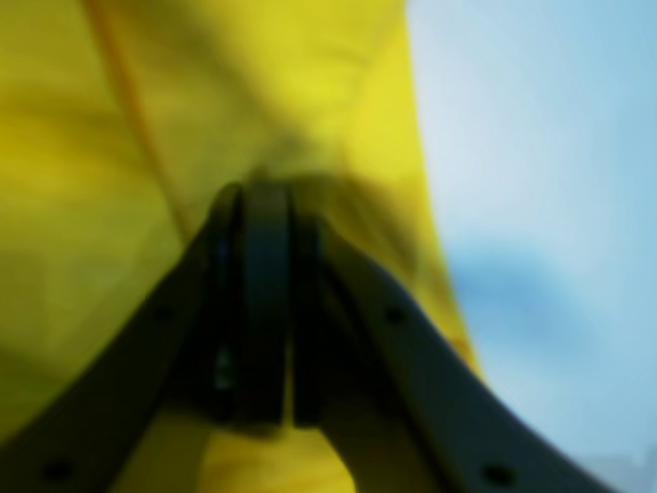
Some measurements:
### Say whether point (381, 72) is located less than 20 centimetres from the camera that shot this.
Yep.

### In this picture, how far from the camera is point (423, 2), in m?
0.12 metres.

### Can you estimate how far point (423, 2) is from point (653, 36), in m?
0.05 metres.

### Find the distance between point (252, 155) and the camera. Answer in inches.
5 inches.

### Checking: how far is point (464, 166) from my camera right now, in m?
0.13 metres.

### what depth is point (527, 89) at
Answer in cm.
12 centimetres.

